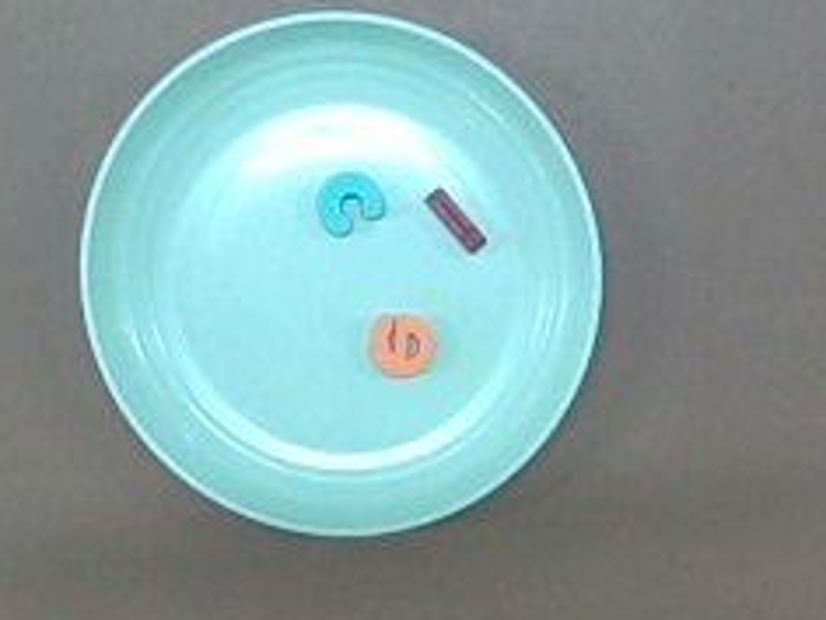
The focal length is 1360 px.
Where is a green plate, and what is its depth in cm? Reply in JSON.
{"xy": [243, 285], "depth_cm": 53.0}
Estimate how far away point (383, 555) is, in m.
0.565
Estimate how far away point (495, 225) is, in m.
0.529
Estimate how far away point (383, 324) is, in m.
0.534
